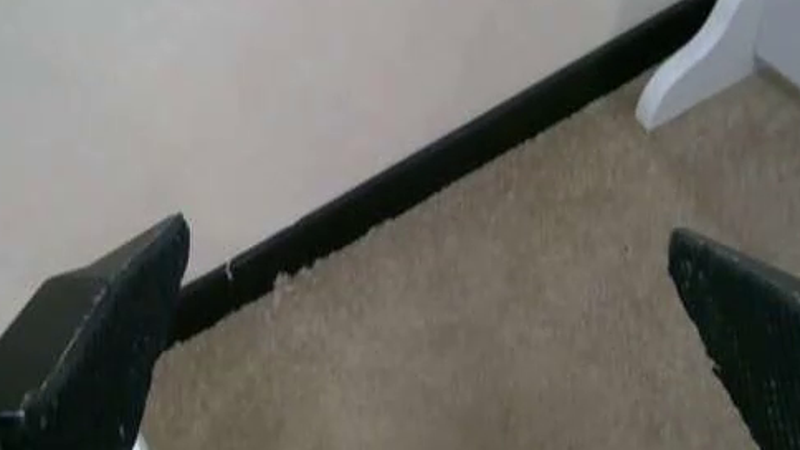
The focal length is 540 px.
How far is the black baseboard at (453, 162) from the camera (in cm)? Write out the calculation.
Actual size ≈ 4.8 cm
Opposite edges: (440, 139), (462, 176)
Size in pixels = √((462 − 440)² + (176 − 139)²) = 43 px
Distance from the camera = focal length × actual size ÷ size in pixels = 540 × 4.8 ÷ 43 = 60.3 cm
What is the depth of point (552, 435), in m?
0.466
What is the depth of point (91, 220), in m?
0.517
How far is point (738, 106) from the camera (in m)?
0.596
